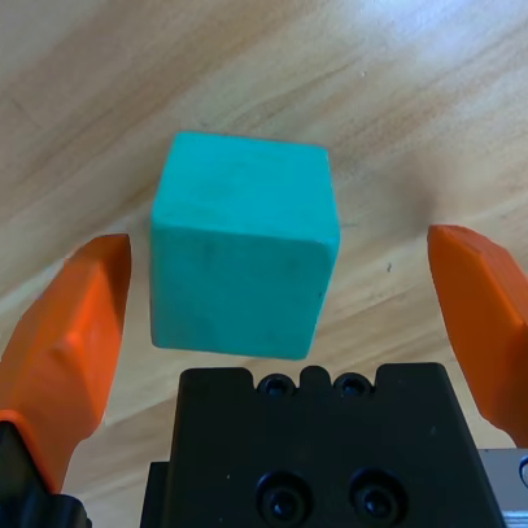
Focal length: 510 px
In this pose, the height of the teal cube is 0.04 meters.
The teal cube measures 0.04 meters across.
